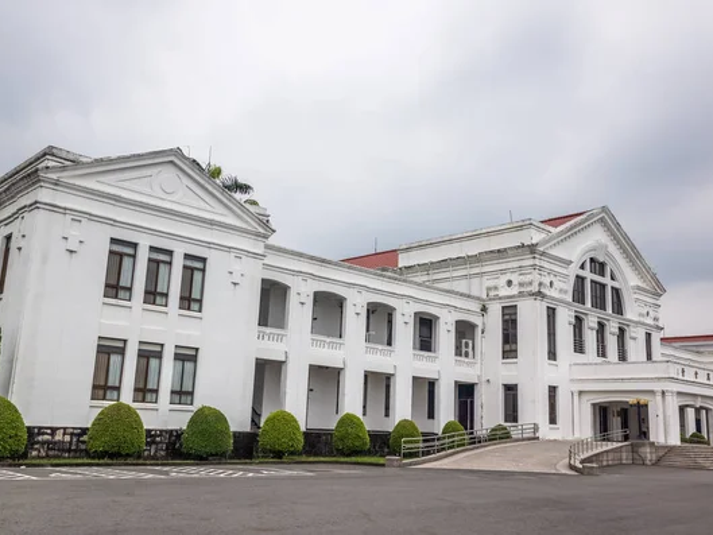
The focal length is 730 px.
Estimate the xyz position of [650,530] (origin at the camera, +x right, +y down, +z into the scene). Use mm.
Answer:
(4595, 4111, 11369)

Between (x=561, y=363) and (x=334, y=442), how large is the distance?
14.4 m

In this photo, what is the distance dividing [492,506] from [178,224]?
15631mm

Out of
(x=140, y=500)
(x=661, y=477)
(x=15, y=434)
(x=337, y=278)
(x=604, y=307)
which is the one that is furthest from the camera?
(x=604, y=307)

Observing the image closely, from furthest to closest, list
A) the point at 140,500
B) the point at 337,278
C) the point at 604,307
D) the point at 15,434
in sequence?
the point at 604,307 → the point at 337,278 → the point at 15,434 → the point at 140,500

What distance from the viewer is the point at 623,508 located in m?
14.2

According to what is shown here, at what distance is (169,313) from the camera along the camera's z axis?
2445cm

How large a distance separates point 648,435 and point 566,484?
16.6 m

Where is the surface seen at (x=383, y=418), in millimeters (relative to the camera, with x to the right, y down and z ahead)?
(1265, 7082, 34180)

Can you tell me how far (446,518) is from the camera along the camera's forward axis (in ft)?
38.5

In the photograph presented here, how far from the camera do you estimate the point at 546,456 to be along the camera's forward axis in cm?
2841

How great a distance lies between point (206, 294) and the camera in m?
25.5

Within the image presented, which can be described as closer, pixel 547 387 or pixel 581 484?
pixel 581 484

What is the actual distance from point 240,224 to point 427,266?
625 inches

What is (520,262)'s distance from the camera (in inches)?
1436

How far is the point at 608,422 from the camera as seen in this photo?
126 ft

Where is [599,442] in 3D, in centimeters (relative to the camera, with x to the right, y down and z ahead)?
(1036, 748, 3106)

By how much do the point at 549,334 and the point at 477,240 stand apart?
6.39 m

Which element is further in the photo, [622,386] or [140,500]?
[622,386]

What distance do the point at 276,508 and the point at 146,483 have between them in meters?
4.69

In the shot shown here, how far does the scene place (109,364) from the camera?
23.0m

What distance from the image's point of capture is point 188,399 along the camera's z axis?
24.5 m
